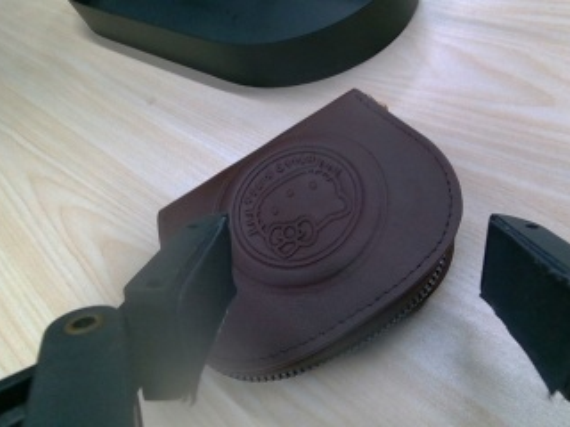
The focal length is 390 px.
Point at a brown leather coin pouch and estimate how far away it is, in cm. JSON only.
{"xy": [339, 200], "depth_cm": 13.6}
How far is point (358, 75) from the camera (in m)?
0.212
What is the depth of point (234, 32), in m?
0.210
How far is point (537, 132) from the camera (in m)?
0.169
